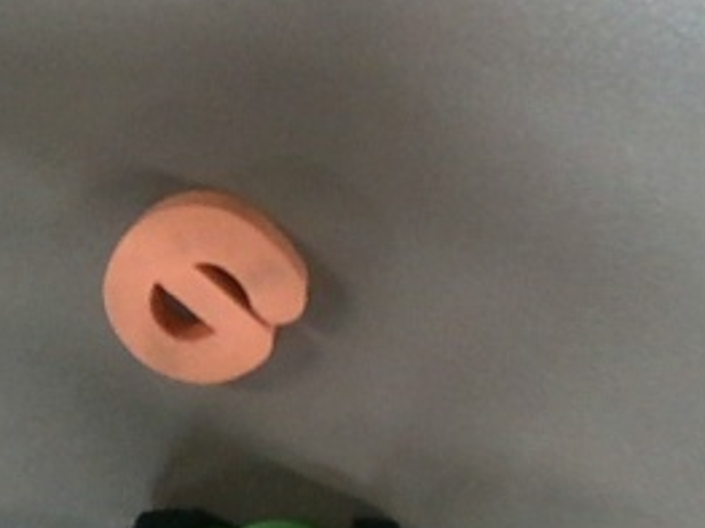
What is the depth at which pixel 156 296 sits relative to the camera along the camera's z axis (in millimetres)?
142

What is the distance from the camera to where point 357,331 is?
5.88 inches

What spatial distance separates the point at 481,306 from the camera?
0.15 meters

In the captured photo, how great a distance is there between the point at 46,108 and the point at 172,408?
47 millimetres

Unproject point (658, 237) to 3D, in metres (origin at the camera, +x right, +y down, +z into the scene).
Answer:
(0.042, -0.004, 0.144)

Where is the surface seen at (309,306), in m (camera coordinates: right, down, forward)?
(-0.006, 0.006, 0.148)

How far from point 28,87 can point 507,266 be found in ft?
0.23

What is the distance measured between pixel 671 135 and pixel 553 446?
0.05 m

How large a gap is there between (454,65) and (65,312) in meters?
0.07

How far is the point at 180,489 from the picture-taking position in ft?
0.52

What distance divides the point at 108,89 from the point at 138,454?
0.180ft

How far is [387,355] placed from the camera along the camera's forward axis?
0.493ft

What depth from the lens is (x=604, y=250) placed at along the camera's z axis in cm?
14.4

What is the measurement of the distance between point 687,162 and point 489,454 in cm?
5.1

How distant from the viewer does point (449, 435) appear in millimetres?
154

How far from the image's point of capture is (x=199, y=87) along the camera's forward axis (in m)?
0.14

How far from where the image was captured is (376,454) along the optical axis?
0.15 metres

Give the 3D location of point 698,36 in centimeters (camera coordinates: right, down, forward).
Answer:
(4.5, -3.0, 13.5)
